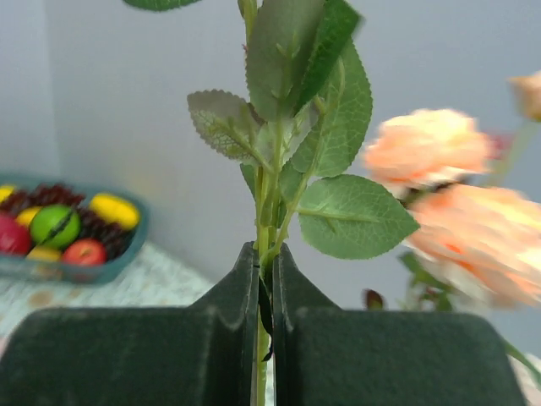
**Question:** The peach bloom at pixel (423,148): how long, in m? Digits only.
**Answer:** 0.066

